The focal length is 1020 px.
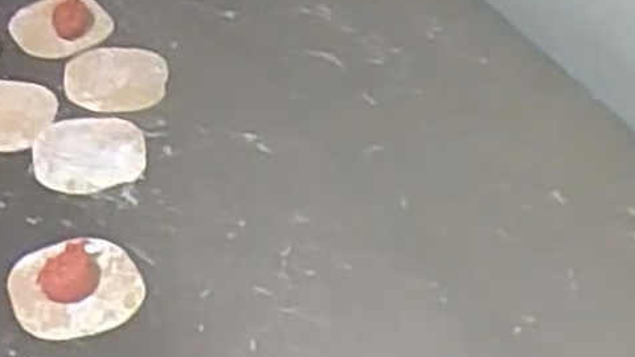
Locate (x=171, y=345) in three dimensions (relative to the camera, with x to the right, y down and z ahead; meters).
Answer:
(-0.092, 0.105, 0.632)

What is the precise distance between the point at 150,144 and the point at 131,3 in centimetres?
20.4

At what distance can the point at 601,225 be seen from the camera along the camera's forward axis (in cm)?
72.4

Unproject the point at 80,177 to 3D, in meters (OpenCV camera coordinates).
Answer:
(-0.174, -0.001, 0.734)

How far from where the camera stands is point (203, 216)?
0.712 metres

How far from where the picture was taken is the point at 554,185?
747 mm

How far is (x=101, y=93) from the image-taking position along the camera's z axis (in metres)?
0.806

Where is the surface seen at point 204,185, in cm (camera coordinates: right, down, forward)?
(-8.3, 0.5, 73.8)

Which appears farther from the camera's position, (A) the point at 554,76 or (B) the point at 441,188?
(A) the point at 554,76

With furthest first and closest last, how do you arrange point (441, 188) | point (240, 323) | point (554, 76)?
point (554, 76), point (441, 188), point (240, 323)

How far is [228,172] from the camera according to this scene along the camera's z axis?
751mm

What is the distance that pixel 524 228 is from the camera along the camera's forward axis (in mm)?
721

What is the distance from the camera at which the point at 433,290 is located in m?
0.677

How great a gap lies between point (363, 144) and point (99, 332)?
256 millimetres

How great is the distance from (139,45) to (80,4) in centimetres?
6.8

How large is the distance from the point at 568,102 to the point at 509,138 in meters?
0.079

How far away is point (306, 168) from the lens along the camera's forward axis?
0.759 m

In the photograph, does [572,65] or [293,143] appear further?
[572,65]

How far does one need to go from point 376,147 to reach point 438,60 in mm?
117

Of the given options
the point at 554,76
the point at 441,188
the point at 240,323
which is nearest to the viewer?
the point at 240,323

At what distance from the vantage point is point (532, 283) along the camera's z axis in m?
0.679

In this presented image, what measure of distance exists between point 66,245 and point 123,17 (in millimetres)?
300

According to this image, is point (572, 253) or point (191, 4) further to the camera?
point (191, 4)
